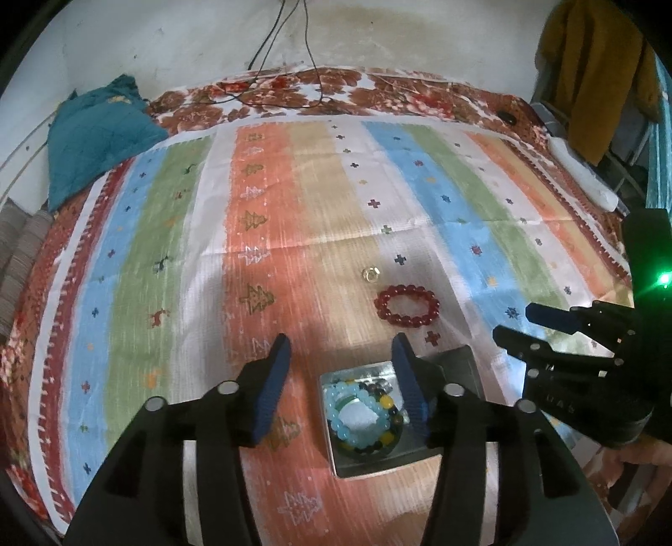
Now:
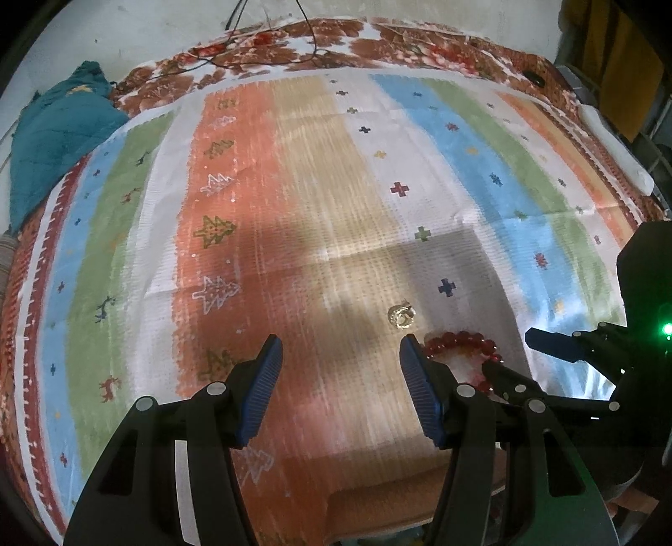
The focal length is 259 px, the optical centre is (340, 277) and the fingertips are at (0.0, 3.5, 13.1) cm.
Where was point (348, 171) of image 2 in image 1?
[341, 190]
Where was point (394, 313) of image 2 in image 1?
[365, 272]
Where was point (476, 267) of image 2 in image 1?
[420, 249]
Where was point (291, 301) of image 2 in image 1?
[302, 261]
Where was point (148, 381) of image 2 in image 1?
[196, 308]
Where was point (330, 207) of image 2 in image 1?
[328, 211]
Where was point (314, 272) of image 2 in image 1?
[317, 248]
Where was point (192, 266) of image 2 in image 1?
[237, 239]
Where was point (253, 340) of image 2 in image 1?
[278, 282]
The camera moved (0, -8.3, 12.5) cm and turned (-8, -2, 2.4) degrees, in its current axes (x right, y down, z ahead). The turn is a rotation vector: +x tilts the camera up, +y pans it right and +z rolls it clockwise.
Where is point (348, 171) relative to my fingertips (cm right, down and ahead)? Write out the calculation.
Match in image 1: (341, 190)
Lens distortion: too large to triangulate
Depth by eye ≈ 26.1 cm
Right of the camera ≈ 0.8 cm
Down from the camera ≈ -11.4 cm
From the fingertips = (right, down, depth) − fingertips = (0.8, -11.4, 26.1) − (0.0, 3.5, 13.1) = (0.8, -14.9, 13.0) cm
Between the fingers? no
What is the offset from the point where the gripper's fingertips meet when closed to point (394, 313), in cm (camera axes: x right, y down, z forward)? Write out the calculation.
Match in image 1: (365, 272)
Lens distortion: small
Corrected for the turn = (365, 272) rotated by (8, 2, -2.4) degrees = (374, 234)
Parallax in y = 234 − 313 = -79 px
Pixels from centre = 234 − 277 = -43 px
Depth = (focal length × move down − pixels from centre × move ahead) ÷ parallax = (259 × (-8.3) − (-43) × 12.5) ÷ (-79) = (-2149.7 − (-537.5)) ÷ (-79) = -1612.2 ÷ (-79) = 20.4 cm
Right of the camera = (x − centre x) × depth ÷ focal length = (394 − 340) × 20.4 ÷ 259 = 4.3 cm
Down from the camera = (y − centre y) × depth ÷ focal length = (313 − 277) × 20.4 ÷ 259 = 2.8 cm
From the fingertips = (right, down, depth) − fingertips = (4.3, 2.8, 20.4) − (0.0, 3.5, 13.1) = (4.3, -0.7, 7.3) cm
Between the fingers? no
